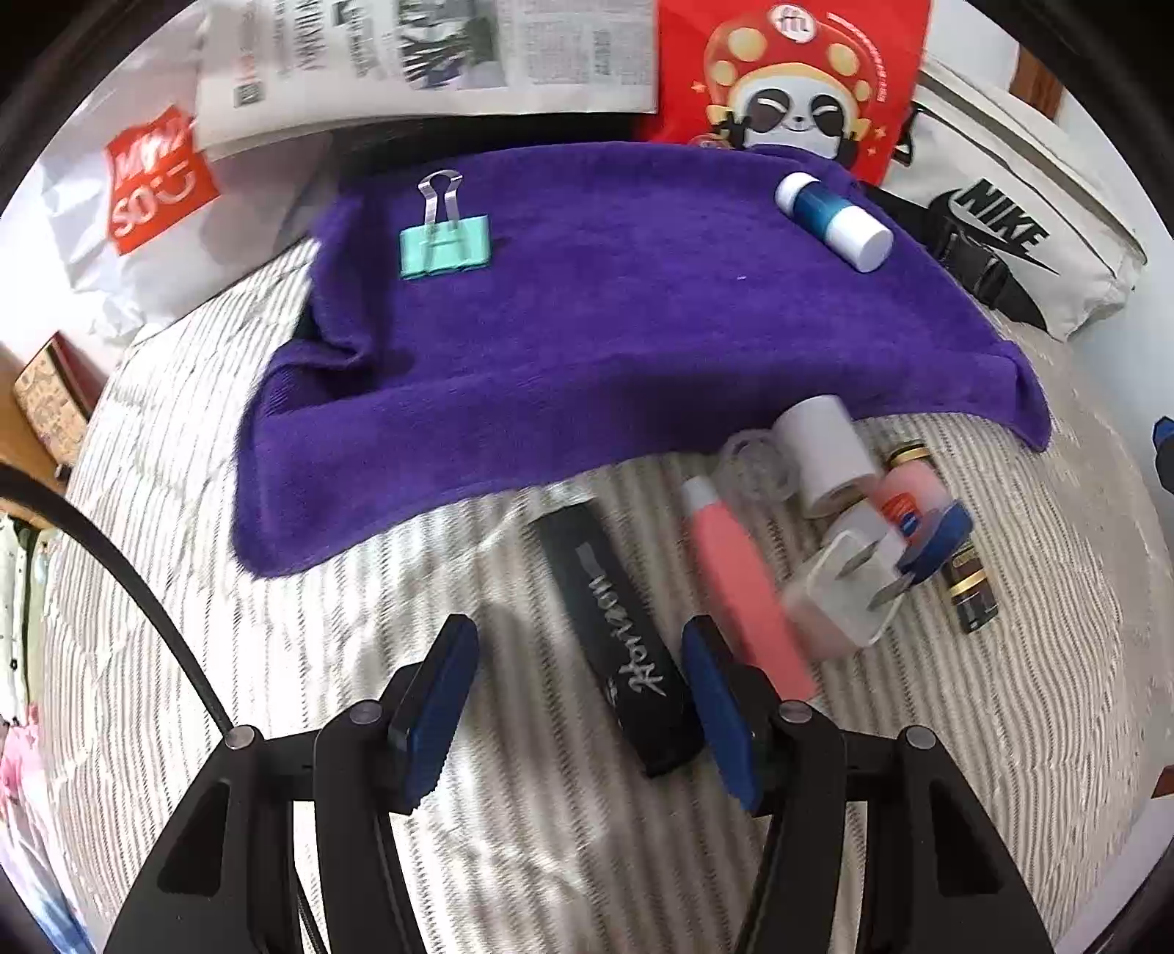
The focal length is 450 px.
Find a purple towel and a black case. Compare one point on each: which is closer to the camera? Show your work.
Purple towel: at (588, 331), depth ~ 17.2 cm
Black case: at (621, 646), depth ~ 11.2 cm
Compare the depths: 11.2 < 17.2
Closer to the camera: black case
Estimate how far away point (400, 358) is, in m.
0.166
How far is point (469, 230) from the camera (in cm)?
18.5
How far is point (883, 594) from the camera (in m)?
0.098
